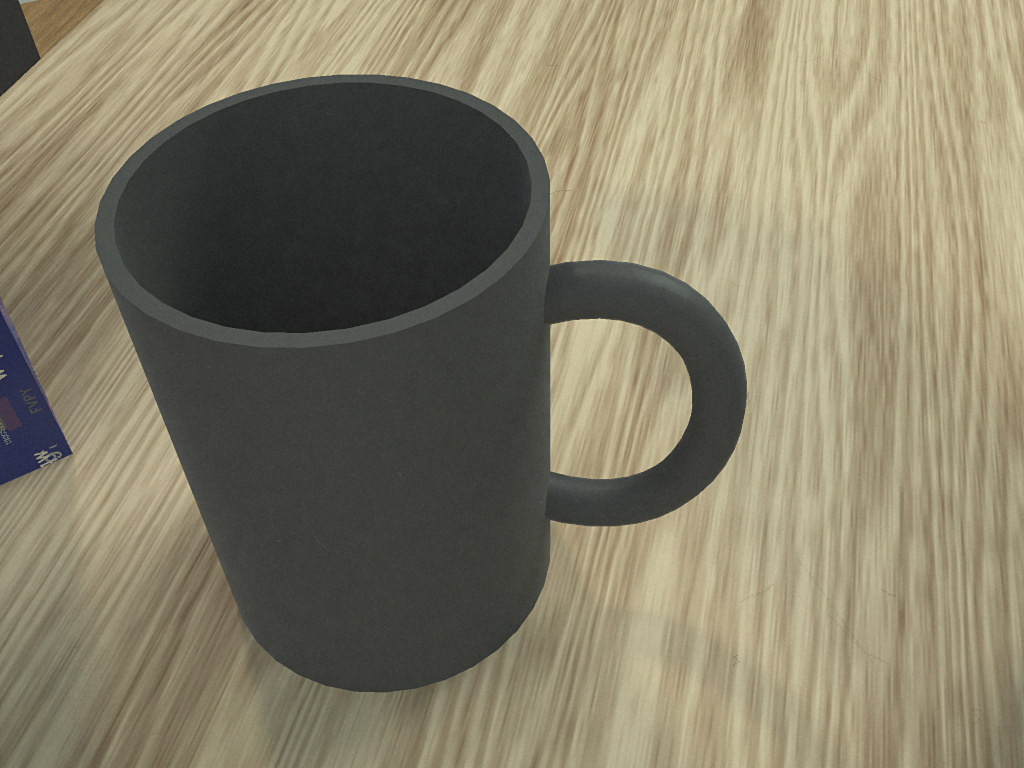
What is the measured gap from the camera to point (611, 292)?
17.5cm

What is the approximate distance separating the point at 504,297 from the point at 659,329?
32mm

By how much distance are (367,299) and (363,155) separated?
0.124ft

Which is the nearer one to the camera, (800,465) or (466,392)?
(466,392)

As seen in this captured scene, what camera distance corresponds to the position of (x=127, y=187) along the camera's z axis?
176 millimetres

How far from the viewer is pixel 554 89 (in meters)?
0.38

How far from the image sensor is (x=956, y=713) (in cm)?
21.3

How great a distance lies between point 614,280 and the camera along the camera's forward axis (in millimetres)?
175

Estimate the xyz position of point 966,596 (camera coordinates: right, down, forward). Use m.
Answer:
(0.100, 0.047, 0.231)

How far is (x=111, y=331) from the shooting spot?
0.978 feet

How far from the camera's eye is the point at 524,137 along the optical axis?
0.596ft

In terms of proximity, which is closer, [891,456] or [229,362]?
[229,362]

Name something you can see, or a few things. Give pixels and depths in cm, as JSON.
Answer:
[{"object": "mug", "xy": [401, 423], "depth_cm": 16.2}]

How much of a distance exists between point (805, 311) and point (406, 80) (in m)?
0.15

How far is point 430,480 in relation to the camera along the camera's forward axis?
17.4cm

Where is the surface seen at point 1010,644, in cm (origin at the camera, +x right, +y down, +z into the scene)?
(10.5, 5.5, 22.3)

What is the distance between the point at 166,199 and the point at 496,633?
108 millimetres

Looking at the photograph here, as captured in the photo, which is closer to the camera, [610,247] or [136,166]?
[136,166]
